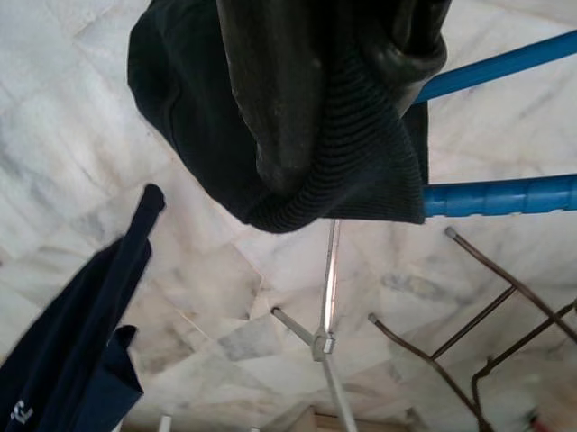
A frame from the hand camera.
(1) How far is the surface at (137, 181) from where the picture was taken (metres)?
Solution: About 0.870 m
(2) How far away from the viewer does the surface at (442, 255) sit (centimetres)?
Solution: About 108.7 cm
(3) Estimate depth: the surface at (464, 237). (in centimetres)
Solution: About 106.7 cm
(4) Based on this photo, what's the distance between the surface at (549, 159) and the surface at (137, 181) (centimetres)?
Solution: About 106.3 cm
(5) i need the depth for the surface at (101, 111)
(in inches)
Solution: About 30.4 in
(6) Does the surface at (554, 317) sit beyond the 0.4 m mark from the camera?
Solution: Yes
